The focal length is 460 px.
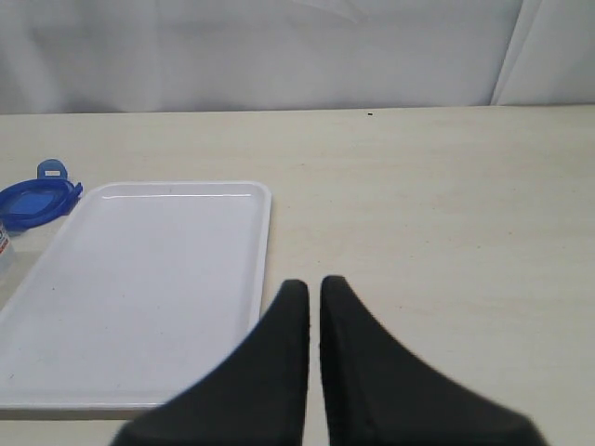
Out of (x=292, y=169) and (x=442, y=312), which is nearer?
(x=442, y=312)

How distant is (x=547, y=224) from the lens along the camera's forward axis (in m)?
0.46

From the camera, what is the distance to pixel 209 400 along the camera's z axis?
0.06m

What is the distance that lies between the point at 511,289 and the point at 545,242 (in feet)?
0.27

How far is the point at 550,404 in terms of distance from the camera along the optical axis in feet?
0.99

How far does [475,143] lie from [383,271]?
0.942 ft

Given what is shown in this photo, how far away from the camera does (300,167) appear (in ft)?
1.82

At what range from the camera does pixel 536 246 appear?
0.43 metres

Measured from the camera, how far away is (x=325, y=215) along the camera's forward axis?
0.47m

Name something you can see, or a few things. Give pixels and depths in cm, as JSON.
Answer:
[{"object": "lid", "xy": [33, 199], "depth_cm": 49.4}, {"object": "tray", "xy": [140, 297], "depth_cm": 38.1}]

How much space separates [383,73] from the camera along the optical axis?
2.190 ft

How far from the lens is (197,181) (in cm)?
50.5

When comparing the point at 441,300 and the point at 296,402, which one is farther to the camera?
the point at 441,300

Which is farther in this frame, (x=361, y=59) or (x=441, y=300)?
(x=361, y=59)

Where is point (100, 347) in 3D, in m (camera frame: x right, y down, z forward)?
(-0.144, 0.105, 0.342)

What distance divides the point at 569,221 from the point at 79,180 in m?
0.53

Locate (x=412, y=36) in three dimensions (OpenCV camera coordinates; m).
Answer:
(0.159, -0.230, 0.632)

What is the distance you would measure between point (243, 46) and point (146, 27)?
0.13m
